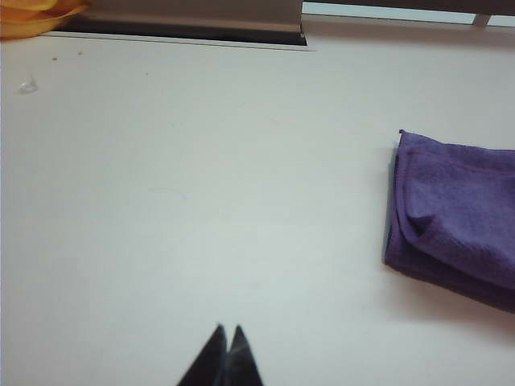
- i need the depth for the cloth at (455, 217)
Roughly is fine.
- It's about 26 cm away.
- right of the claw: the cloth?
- yes
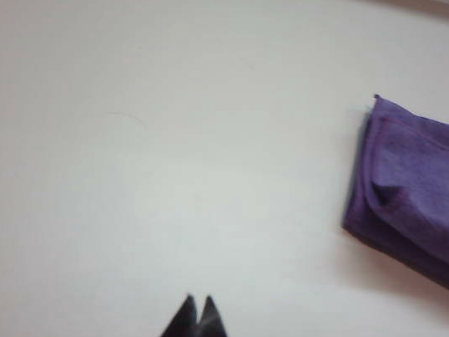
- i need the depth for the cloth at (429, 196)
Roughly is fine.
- It's about 27 cm away.
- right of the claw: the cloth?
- yes
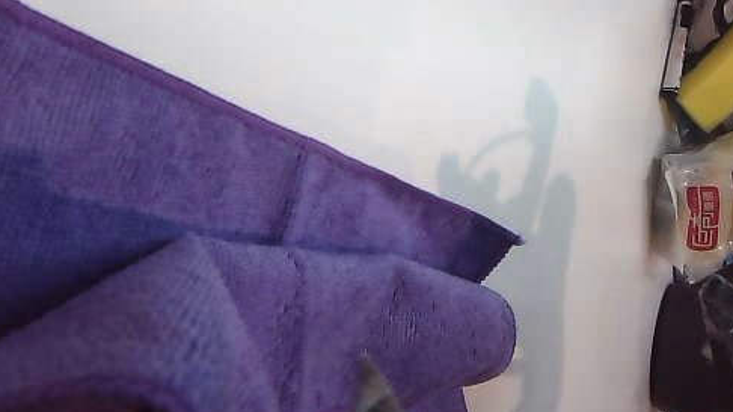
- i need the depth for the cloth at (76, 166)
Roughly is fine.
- It's about 17 cm away.
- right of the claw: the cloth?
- no
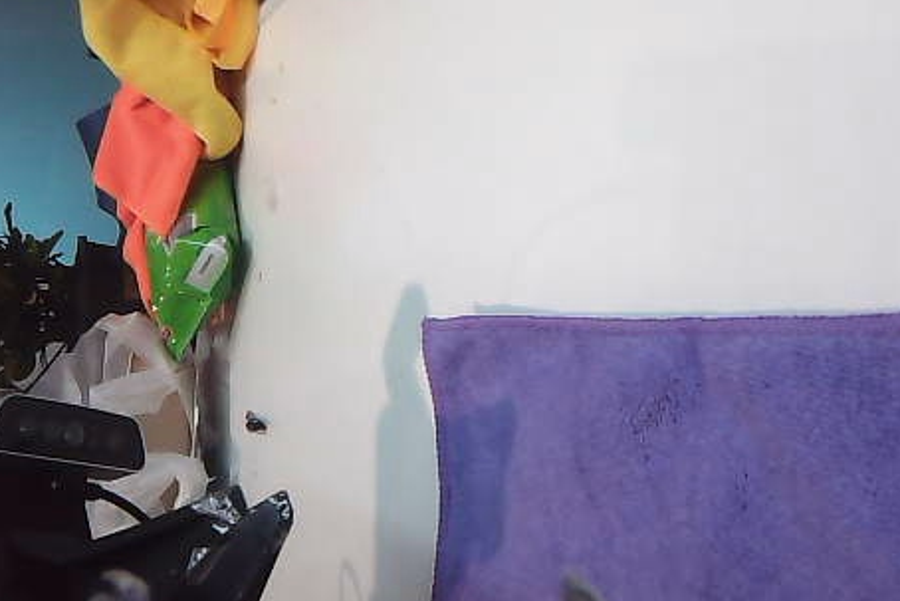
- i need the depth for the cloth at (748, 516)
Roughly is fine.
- It's about 22 cm away.
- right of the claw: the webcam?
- no
